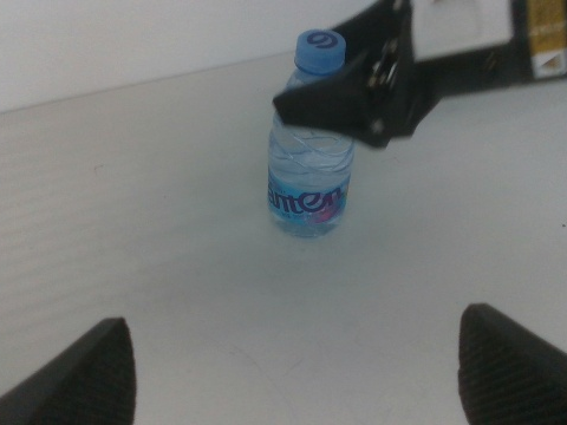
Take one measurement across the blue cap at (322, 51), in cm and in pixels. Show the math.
True size ≈ 3.0 cm
Edges: (297, 49), (344, 54)
Apparent size = sqrt((344 - 297)^2 + (54 - 49)^2) = 47 px
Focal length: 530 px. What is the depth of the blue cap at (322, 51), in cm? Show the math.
Depth = focal length * true size / apparent size = 530 * 3.0 / 47 = 33.8 cm
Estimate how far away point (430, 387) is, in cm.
35.6
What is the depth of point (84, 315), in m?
0.393
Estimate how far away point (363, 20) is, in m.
0.347
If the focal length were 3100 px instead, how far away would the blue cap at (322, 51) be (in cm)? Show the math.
Depth = focal length * true size / apparent size = 3100 * 3.0 / 47 = 197.9 cm
